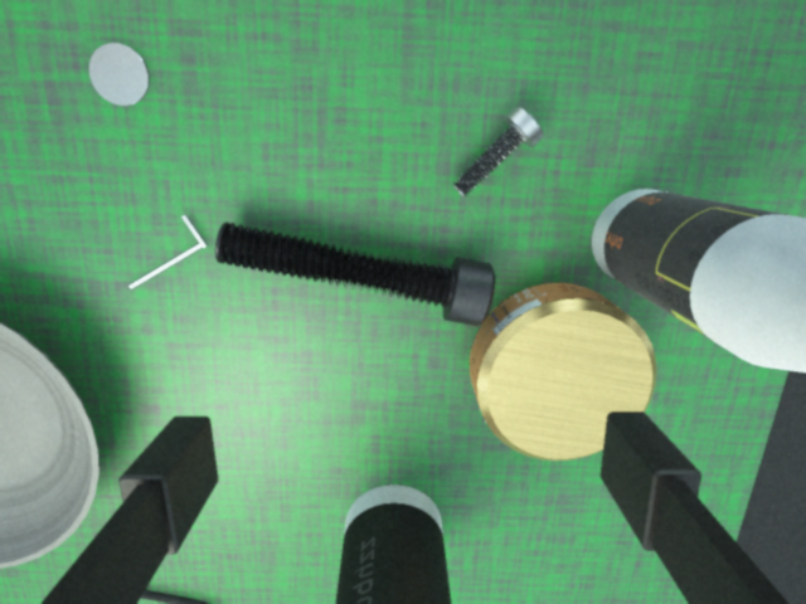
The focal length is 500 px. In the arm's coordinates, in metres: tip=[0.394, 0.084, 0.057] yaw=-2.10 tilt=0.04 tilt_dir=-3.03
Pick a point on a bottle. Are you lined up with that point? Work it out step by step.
Bottle: pixel (713, 269)
Going straight down, the gripper lands at: (400, 285)
Offset right in the picture: about 0.096 m
Offset up in the picture: about 0.025 m
Picture right, in the arm's axes = (cos(yaw), sin(yaw)) = (cos(-2.10), sin(-2.10)) = (-0.505, -0.863)
Picture up, in the arm's axes = (-sin(yaw), cos(yaw)) = (0.863, -0.505)
Move = offset right * picture right + offset up * picture up = 0.096 * (-0.505, -0.863) + 0.025 * (0.863, -0.505) = (-0.027, -0.095) m
Goal = tip + move = (0.394, 0.084) + (-0.027, -0.095) = (0.367, -0.011) m
Length of the move = sqrt((-0.027)^2 + (-0.095)^2) = 0.099 m
Lined up (within 0.02 m)? 0.099 >= 0.02, so no
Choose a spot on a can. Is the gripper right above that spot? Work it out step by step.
Can: pixel (559, 370)
Going straight down, the gripper lands at: (400, 285)
Offset right in the picture: about 0.073 m
Offset up in the picture: about -0.037 m
Picture right, in the arm's axes = (cos(yaw), sin(yaw)) = (cos(-2.10), sin(-2.10)) = (-0.505, -0.863)
Picture up, in the arm's axes = (-sin(yaw), cos(yaw)) = (0.863, -0.505)
Move = offset right * picture right + offset up * picture up = 0.073 * (-0.505, -0.863) + (-0.037) * (0.863, -0.505) = (-0.069, -0.044) m
Goal = tip + move = (0.394, 0.084) + (-0.069, -0.044) = (0.325, 0.040) m
Length of the move = sqrt((-0.069)^2 + (-0.044)^2) = 0.082 m
Lined up (within 0.02 m)? 0.082 >= 0.02, so no
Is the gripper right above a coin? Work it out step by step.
Coin: pixel (119, 74)
Going straight down, the gripper lands at: (400, 285)
Offset right in the picture: about -0.121 m
Offset up in the picture: about 0.092 m
Picture right, in the arm's axes = (cos(yaw), sin(yaw)) = (cos(-2.10), sin(-2.10)) = (-0.505, -0.863)
Picture up, in the arm's axes = (-sin(yaw), cos(yaw)) = (0.863, -0.505)
Move = offset right * picture right + offset up * picture up = -0.121 * (-0.505, -0.863) + 0.092 * (0.863, -0.505) = (0.141, 0.058) m
Goal = tip + move = (0.394, 0.084) + (0.141, 0.058) = (0.535, 0.142) m
Length of the move = sqrt(0.141^2 + 0.058^2) = 0.152 m
Lined up (within 0.02 m)? 0.152 >= 0.02, so no
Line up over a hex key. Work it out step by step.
Hex key: pixel (176, 258)
Going straight down, the gripper lands at: (400, 285)
Offset right in the picture: about -0.108 m
Offset up in the picture: about 0.011 m
Picture right, in the arm's axes = (cos(yaw), sin(yaw)) = (cos(-2.10), sin(-2.10)) = (-0.505, -0.863)
Picture up, in the arm's axes = (-sin(yaw), cos(yaw)) = (0.863, -0.505)
Move = offset right * picture right + offset up * picture up = -0.108 * (-0.505, -0.863) + 0.011 * (0.863, -0.505) = (0.064, 0.088) m
Goal = tip + move = (0.394, 0.084) + (0.064, 0.088) = (0.458, 0.172) m
Length of the move = sqrt(0.064^2 + 0.088^2) = 0.109 m
Lined up already (within 0.02 m)? 0.109 >= 0.02, so no
